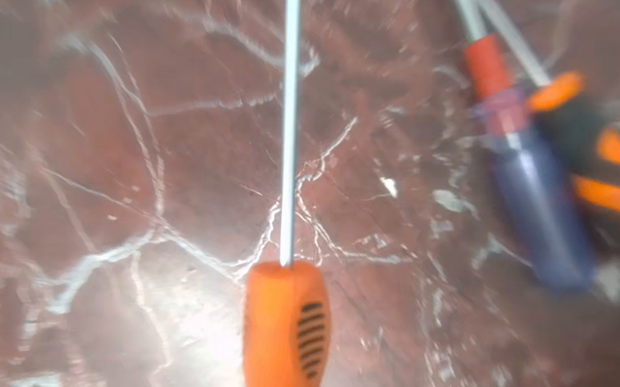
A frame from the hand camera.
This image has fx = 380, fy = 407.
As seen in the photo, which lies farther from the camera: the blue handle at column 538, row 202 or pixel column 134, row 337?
pixel column 134, row 337

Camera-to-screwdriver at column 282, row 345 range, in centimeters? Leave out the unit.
7.7

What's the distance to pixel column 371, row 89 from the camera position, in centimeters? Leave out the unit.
18.7

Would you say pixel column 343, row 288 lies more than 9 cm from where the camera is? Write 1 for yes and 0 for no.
1

